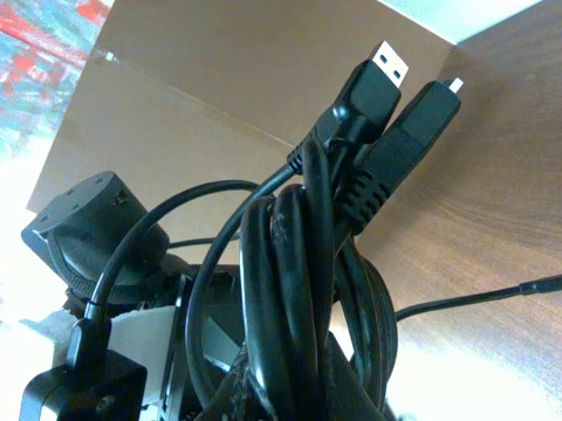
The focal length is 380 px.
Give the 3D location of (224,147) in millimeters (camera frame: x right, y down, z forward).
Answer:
(-135, -150, 922)

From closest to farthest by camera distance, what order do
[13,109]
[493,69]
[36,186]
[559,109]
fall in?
[559,109] → [493,69] → [36,186] → [13,109]

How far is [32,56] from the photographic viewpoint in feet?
7.391

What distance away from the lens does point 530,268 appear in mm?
441

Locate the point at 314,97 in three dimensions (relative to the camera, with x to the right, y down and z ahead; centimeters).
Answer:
(8.3, -27.5, 92.4)

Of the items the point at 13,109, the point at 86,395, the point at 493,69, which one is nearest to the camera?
the point at 86,395

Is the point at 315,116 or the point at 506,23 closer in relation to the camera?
the point at 506,23

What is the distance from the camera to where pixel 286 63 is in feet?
2.976

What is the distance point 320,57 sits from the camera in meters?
0.912

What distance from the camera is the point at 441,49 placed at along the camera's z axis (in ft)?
3.066

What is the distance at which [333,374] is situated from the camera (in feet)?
0.224

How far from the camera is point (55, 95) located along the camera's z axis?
2289 millimetres

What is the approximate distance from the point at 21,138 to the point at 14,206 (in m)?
0.404

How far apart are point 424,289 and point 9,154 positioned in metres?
2.520

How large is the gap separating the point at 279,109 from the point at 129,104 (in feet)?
1.136

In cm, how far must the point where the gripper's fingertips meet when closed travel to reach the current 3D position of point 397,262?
70.2

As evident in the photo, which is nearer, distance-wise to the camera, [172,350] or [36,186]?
[172,350]

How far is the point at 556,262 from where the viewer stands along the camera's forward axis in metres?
0.409

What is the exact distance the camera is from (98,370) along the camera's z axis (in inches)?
6.62

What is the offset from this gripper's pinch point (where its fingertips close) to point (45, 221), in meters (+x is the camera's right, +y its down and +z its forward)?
(-0.151, -0.028, 0.148)

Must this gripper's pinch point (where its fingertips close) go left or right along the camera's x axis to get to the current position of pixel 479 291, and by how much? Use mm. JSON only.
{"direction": "right", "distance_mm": 267}

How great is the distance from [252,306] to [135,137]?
2.988 ft

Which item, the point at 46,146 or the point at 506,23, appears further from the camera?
the point at 46,146

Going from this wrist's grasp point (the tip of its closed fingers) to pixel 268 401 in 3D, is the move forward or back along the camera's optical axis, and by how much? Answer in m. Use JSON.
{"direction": "back", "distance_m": 0.034}

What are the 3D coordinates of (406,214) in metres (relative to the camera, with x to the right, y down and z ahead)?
(0.270, 0.009, 0.800)

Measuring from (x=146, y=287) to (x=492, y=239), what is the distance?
0.473 metres

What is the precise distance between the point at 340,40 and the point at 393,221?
0.455 meters
